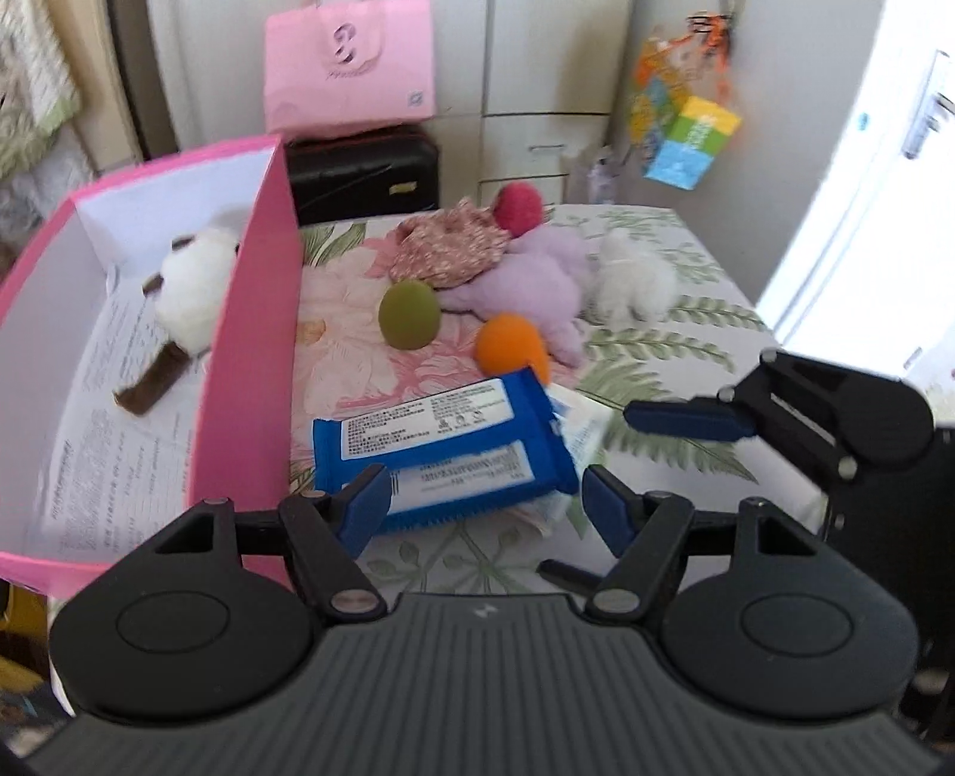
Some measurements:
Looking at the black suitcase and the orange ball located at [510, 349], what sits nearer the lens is the orange ball.
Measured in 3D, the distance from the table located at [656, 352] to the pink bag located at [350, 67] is 72.9 centimetres.
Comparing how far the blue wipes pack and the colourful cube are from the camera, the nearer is the blue wipes pack.
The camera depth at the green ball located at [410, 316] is 27.2 centimetres.
